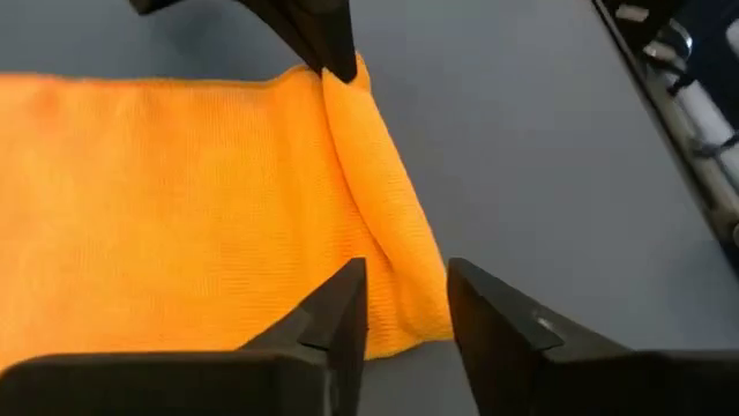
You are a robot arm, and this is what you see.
> How far left or right of the fingertips is the cloth @ x=173, y=198? Reply in plain English.
It's 0.095 m to the left.
> how far do I still have to push forward to be even with the cloth @ x=173, y=198
Reply in plain English.
Still 0.053 m.
